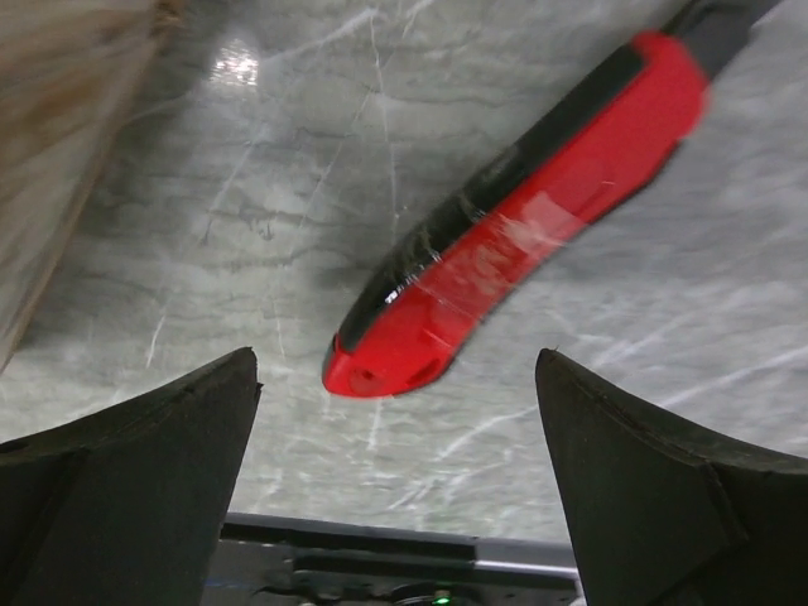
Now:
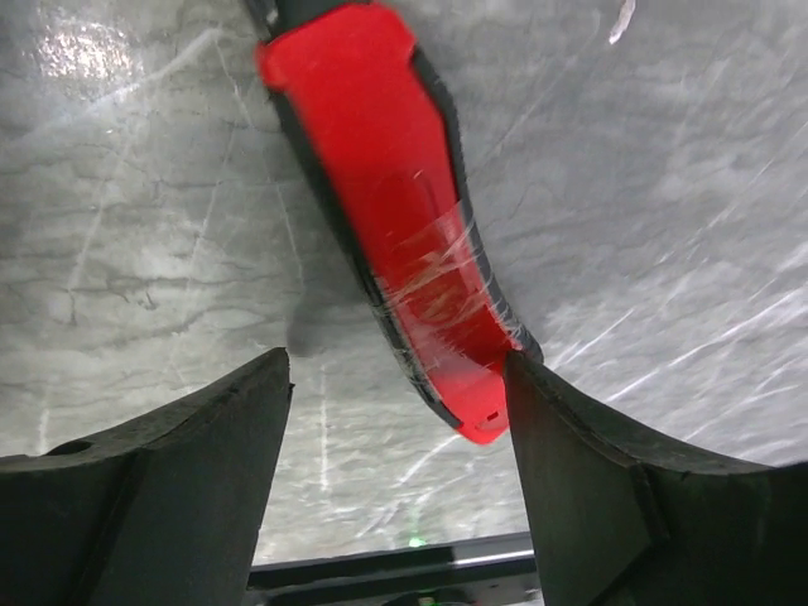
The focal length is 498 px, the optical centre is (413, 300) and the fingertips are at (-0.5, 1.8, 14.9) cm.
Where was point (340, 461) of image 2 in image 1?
[390, 421]
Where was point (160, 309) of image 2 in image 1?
[274, 241]
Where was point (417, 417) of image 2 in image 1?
[468, 389]
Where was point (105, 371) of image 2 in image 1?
[217, 290]
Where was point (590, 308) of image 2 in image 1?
[644, 307]
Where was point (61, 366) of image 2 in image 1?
[185, 279]
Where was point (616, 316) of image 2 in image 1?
[669, 319]
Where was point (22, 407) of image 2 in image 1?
[145, 310]
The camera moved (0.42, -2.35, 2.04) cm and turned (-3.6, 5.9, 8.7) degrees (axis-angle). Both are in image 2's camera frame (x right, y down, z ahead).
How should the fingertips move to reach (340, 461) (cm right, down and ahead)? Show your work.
Same point in image 1: (390, 421)
Lens distortion: small
With the camera's turn undone = (390, 421) rotated by (3.6, -5.9, -8.7) degrees = (355, 395)
Disparity in y = 395 - 461 = -66 px
Pixels from centre = 395 - 300 = 95 px
Depth = (focal length × move down - pixels from centre × move ahead) / disparity = (498 × (-2.35) - 95 × 2.04) / (-66) = (-1170.3 - 193.8) / (-66) = -1364.1 / (-66) = 20.7 cm
Right of the camera = (x - centre x) × depth / focal length = (340 - 413) × 20.7 / 498 = -3.0 cm
Down from the camera = (y - centre y) × depth / focal length = (461 - 300) × 20.7 / 498 = 6.7 cm
Offset = (right, down, depth) - fingertips = (-3.0, 6.7, 20.7) - (-0.5, 1.8, 14.9) = (-2.5, 4.9, 5.8) cm
Is that point where the fingertips would close? no
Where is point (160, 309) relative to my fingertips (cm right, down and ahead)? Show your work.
Same point in image 1: (274, 241)
Lens distortion: small
With the camera's turn undone = (274, 241) rotated by (3.6, -5.9, -8.7) degrees = (205, 233)
Disparity in y = 233 - 309 = -76 px
Pixels from centre = 233 - 300 = -67 px
Depth = (focal length × move down - pixels from centre × move ahead) / disparity = (498 × (-2.35) - (-67) × 2.04) / (-76) = (-1170.3 - (-136.68)) / (-76) = -1033.62 / (-76) = 13.6 cm
Right of the camera = (x - centre x) × depth / focal length = (160 - 413) × 13.6 / 498 = -6.9 cm
Down from the camera = (y - centre y) × depth / focal length = (309 - 300) × 13.6 / 498 = 0.2 cm
Offset = (right, down, depth) - fingertips = (-6.9, 0.2, 13.6) - (-0.5, 1.8, 14.9) = (-6.4, -1.6, -1.3) cm
Is that point where the fingertips would close? no
